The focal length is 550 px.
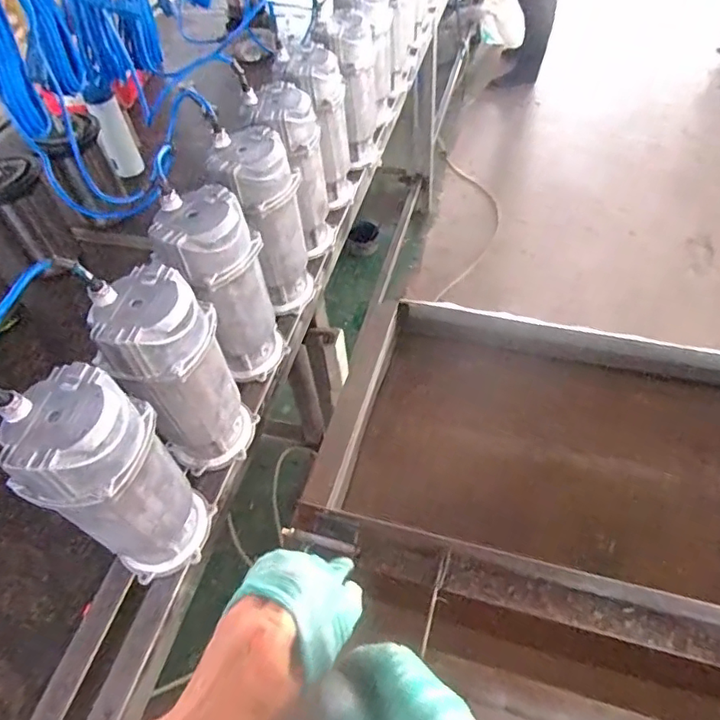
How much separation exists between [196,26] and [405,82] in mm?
915

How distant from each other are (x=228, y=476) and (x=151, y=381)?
23.5 centimetres

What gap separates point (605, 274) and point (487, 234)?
0.503 m

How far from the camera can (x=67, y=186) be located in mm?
1083

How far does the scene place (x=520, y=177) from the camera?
2633mm

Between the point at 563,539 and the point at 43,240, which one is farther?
the point at 43,240

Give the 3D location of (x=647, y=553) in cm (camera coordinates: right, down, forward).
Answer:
(47.0, 31.7, 90.8)

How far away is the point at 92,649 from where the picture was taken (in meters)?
0.677

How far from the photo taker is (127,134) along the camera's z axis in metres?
1.299

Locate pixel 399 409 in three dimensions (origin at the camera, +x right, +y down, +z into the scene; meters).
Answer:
(0.072, 0.090, 1.015)

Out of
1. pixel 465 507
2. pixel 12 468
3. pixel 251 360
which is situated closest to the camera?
pixel 12 468

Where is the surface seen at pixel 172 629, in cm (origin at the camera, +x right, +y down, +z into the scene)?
(-24.4, 34.9, 71.6)

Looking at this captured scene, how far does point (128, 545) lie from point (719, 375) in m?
0.937

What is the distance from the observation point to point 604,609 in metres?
0.673

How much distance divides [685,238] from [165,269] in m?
2.354

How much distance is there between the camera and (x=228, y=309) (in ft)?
2.546

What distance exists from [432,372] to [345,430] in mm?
258

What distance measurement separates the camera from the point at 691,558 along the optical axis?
2.926ft

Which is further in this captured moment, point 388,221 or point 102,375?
point 388,221

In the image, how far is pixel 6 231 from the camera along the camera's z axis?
1087 mm

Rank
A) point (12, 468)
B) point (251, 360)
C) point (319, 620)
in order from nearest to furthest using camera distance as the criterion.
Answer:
point (319, 620) < point (12, 468) < point (251, 360)

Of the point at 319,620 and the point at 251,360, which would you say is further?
the point at 251,360

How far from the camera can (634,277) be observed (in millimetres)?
2160
